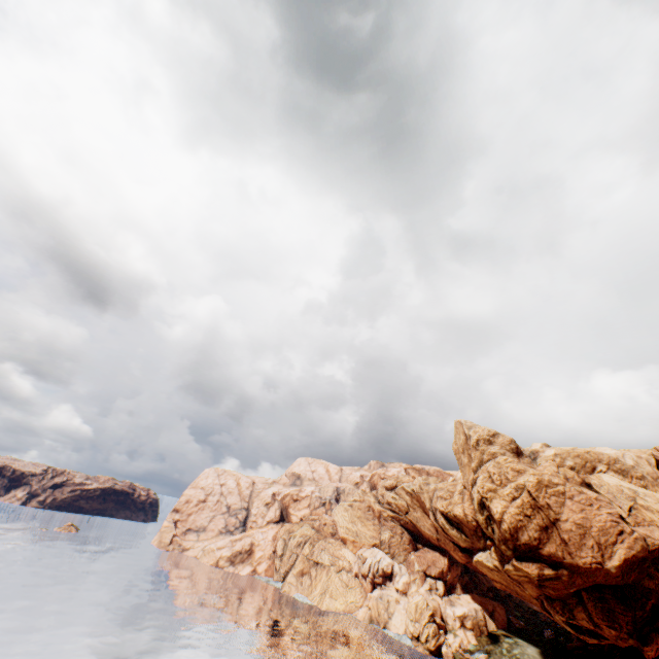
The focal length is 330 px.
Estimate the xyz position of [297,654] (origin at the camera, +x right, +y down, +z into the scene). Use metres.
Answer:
(-5.21, 52.19, 52.94)

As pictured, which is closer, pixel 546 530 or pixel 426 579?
pixel 546 530

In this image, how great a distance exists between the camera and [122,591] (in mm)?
63969

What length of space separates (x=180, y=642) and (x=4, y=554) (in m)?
52.5

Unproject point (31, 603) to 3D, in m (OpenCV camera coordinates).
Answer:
(-46.48, 42.79, 51.38)

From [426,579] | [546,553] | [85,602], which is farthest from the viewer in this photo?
[426,579]

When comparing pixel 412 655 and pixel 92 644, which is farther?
pixel 412 655

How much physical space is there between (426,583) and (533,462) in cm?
3913

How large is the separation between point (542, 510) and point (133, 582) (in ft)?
268

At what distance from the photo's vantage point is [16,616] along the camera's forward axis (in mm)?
46812

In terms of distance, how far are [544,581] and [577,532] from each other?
9287mm

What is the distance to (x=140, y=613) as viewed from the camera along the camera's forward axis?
56062mm

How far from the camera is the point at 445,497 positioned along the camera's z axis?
257 ft

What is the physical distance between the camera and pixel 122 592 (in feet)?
208

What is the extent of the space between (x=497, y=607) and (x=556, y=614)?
28.5 metres

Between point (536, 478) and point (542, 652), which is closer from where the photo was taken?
point (536, 478)

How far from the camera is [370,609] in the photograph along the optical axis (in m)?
77.9

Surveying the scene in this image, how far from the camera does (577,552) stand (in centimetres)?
4847

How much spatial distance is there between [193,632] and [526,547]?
180 feet

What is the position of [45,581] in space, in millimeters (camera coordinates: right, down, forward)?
(-52786, 46847, 61312)

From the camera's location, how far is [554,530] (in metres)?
50.8

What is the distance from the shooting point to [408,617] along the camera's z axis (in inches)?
2763

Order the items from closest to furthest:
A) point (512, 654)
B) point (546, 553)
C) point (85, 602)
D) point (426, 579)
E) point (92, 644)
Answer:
point (92, 644) < point (546, 553) < point (85, 602) < point (512, 654) < point (426, 579)
